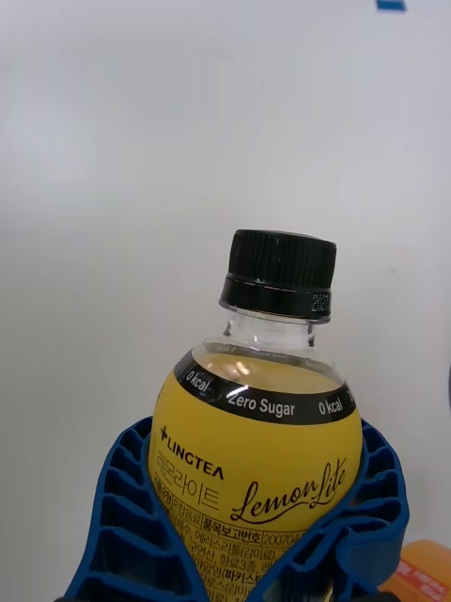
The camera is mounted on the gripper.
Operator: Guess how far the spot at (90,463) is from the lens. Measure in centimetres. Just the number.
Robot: 24.3
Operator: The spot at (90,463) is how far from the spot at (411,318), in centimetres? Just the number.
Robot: 27.4
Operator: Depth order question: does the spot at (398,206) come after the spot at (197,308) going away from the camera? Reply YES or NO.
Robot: YES
